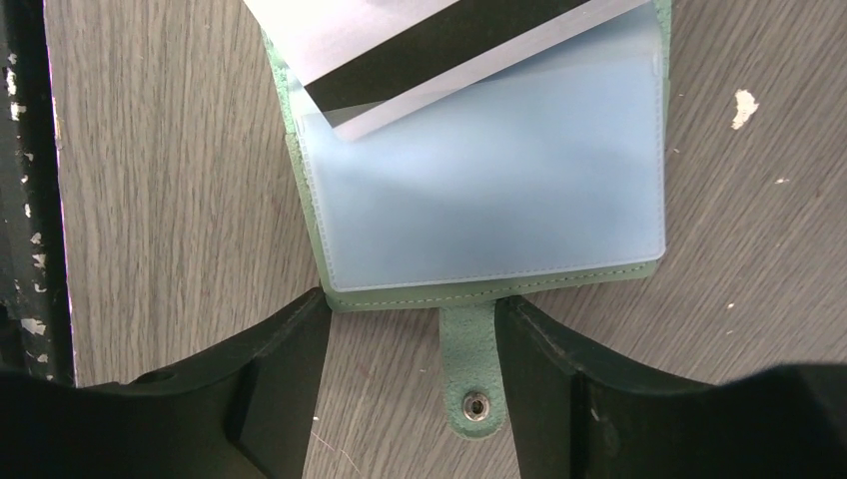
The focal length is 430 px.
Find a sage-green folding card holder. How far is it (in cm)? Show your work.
Location: (492, 202)
Edges: (311, 244), (663, 209)
Span in the image = √((663 - 311)² + (244 - 209)²) = 354 px
Actual span ≈ 9.8 cm
Distance from the camera = focal length · actual span / span in the image = 430 · 9.8 / 354 = 11.9 cm
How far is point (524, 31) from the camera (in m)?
0.097
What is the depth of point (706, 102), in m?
0.119
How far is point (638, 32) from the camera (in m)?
0.099
